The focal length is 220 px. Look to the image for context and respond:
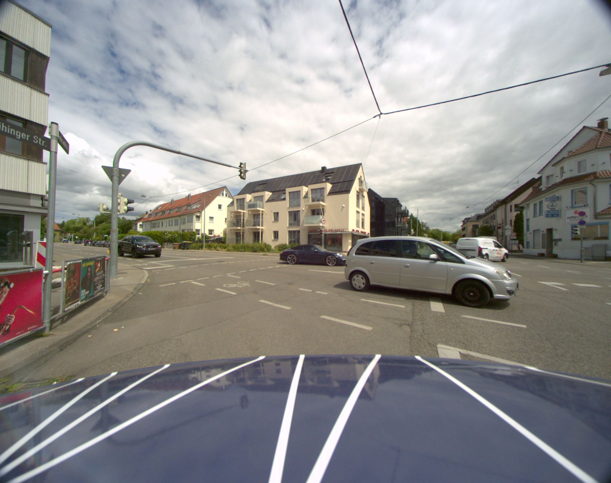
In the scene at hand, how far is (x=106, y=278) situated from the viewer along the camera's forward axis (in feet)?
18.8

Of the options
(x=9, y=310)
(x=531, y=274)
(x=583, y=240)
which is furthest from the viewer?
(x=583, y=240)

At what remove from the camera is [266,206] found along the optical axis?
34205mm

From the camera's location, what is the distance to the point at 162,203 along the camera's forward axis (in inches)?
2902

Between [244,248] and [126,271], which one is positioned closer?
[126,271]

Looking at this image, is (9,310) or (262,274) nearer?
(9,310)

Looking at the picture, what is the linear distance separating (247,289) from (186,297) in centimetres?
182

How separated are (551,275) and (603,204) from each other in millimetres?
19062

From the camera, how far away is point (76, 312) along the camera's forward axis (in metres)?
4.31

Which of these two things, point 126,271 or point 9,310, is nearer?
point 9,310

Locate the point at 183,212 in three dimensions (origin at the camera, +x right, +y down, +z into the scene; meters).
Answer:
(-28.88, -6.84, 52.72)

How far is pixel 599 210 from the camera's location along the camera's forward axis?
20.7m

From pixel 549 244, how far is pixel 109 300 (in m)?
38.8

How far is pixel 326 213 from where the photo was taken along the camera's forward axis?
29299mm

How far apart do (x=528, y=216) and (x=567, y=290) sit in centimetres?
3348

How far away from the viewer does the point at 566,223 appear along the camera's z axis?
74.8 ft

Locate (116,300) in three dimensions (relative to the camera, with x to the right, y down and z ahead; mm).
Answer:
(-4975, 1539, 5841)

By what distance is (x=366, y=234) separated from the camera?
3526 centimetres

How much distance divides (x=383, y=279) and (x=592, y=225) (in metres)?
29.0

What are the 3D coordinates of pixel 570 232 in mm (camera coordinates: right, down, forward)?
(26200, -843, 22661)

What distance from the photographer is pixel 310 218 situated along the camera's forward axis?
28.9m

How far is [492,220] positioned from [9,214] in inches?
3054

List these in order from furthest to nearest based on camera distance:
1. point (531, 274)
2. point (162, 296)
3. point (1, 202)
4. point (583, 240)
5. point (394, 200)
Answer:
point (394, 200) → point (583, 240) → point (531, 274) → point (1, 202) → point (162, 296)
